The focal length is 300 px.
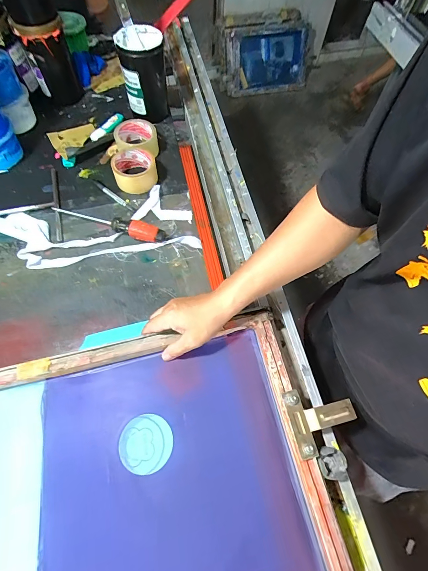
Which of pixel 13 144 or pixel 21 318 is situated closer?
pixel 21 318

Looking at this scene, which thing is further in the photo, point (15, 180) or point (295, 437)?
point (15, 180)

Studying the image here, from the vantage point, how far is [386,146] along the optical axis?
30.0cm

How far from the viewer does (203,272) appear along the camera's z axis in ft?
1.911

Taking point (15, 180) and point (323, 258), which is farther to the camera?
point (15, 180)

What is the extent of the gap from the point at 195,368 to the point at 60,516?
251 mm

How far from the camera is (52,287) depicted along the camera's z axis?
548mm

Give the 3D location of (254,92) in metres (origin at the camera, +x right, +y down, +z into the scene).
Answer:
(0.305, -1.464, 2.289)

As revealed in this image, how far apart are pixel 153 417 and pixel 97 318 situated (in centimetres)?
18.8

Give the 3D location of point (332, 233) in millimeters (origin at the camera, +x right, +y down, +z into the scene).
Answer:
(155, -68, 394)

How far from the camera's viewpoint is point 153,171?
0.624 metres

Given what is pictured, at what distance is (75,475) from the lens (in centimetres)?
41.1

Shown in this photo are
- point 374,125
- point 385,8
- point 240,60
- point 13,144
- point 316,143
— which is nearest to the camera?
point 374,125

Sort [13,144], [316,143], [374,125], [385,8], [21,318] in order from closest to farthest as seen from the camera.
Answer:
[374,125] → [21,318] → [13,144] → [385,8] → [316,143]

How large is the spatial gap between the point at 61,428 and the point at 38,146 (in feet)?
1.991

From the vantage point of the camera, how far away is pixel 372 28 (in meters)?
1.130

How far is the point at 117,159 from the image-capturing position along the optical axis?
2.117 ft

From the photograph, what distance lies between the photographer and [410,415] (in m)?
0.303

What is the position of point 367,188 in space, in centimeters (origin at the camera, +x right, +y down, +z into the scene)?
(17.3, -10.9, 34.1)

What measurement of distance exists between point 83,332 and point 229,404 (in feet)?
0.881

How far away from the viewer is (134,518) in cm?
39.8

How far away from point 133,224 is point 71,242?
0.401 ft

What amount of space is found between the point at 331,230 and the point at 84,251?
1.446 ft
